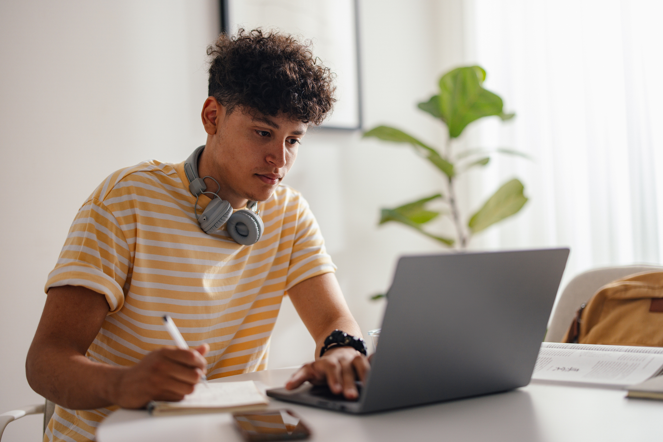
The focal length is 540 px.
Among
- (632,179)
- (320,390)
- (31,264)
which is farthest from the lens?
(632,179)

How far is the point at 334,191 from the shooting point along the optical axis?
2.33 meters

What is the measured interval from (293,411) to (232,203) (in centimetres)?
67

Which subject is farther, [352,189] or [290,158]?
[352,189]

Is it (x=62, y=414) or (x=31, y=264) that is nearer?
(x=62, y=414)

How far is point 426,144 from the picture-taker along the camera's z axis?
271 cm

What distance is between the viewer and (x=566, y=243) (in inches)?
91.5

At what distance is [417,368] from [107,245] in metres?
0.66

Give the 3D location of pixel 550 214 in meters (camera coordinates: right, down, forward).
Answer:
(0.98, -0.03, 2.40)

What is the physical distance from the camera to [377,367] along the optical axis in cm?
64

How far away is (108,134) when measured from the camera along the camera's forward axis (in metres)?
1.67

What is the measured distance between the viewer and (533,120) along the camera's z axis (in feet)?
8.09

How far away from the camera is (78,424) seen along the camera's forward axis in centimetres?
110

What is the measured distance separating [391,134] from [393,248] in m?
0.62

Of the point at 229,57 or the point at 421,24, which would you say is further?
the point at 421,24

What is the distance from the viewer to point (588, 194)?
2256 millimetres

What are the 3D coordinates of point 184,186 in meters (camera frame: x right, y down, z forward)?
(-0.34, -0.08, 1.23)

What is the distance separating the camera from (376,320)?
2520 millimetres

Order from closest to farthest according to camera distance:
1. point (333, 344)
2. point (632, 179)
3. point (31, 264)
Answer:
point (333, 344) < point (31, 264) < point (632, 179)

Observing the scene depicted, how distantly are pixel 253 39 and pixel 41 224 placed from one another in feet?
2.71

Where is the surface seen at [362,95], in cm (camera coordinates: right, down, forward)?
(14, -55, 238)

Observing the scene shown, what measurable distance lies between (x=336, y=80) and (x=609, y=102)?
111 centimetres

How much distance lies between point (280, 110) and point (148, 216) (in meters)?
0.36
